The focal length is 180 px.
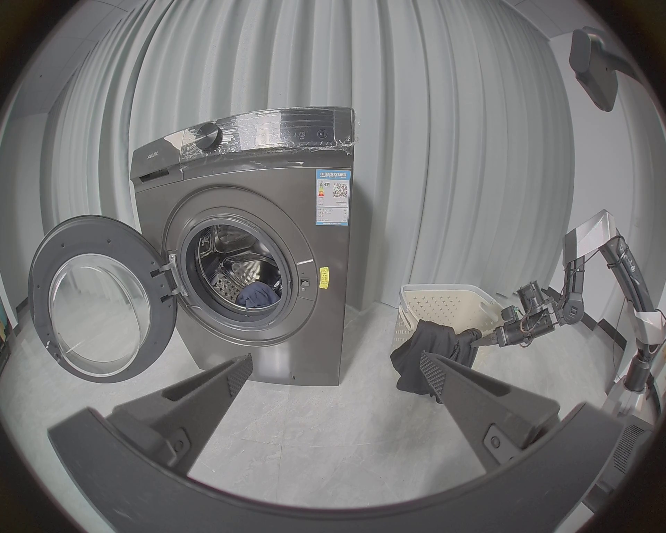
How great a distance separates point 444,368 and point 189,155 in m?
0.506

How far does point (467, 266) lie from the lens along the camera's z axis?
1024 millimetres

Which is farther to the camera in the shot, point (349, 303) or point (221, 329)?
point (349, 303)

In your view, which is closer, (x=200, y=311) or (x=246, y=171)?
(x=246, y=171)

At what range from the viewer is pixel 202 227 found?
35.9 cm

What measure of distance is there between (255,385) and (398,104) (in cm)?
140.5

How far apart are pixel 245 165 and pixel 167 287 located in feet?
1.259

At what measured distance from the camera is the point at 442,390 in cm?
7.2

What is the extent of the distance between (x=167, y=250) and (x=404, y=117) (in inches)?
43.50

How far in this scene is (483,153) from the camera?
0.700 metres

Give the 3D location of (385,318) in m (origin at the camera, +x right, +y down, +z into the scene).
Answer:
(0.300, 0.307, 0.982)

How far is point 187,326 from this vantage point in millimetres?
479

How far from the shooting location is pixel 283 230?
1.217ft

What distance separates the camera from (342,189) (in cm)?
33.1

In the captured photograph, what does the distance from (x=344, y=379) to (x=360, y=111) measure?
1.172 m

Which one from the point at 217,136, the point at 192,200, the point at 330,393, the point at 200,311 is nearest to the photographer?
the point at 217,136

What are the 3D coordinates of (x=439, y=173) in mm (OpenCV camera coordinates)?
(552, -474, 788)

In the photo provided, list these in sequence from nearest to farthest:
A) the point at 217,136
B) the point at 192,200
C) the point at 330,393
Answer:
the point at 217,136 < the point at 192,200 < the point at 330,393

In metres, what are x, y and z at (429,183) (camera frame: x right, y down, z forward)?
(0.512, -0.432, 0.835)

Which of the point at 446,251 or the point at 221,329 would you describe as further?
the point at 446,251

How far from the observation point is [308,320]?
45.7 cm

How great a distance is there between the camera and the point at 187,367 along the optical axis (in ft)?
1.913

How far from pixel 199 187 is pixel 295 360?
0.542 metres
